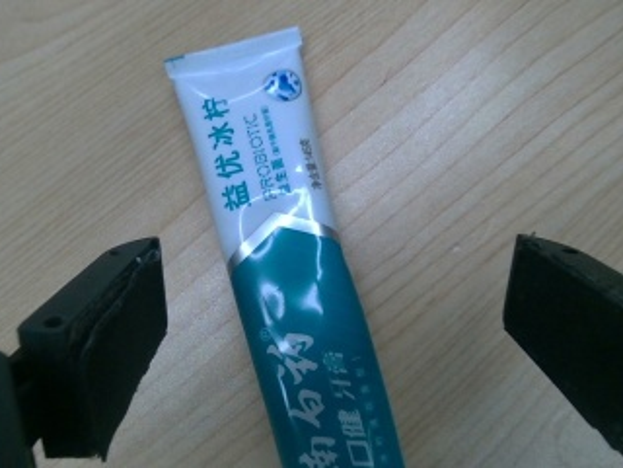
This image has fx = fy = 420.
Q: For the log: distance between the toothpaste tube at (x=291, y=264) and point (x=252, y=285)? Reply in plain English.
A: Straight line: 1.3 centimeters.
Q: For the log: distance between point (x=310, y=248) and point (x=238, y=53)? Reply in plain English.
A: Straight line: 7.0 centimeters.
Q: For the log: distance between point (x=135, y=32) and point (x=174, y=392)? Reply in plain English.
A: Straight line: 13.0 centimeters.
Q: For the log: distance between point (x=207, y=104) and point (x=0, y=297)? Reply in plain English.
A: Straight line: 10.3 centimeters.
